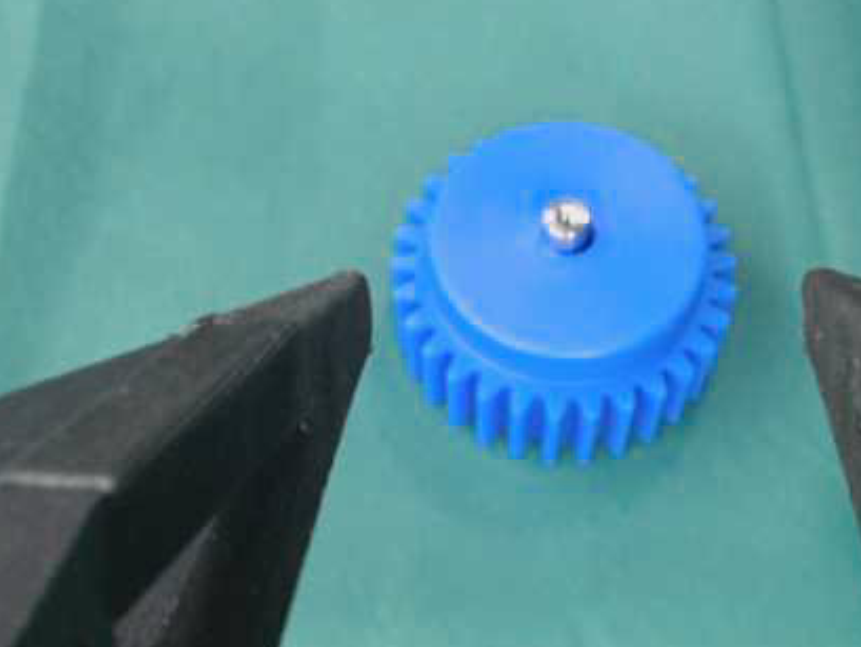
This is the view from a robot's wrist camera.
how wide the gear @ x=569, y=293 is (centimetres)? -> 9.0
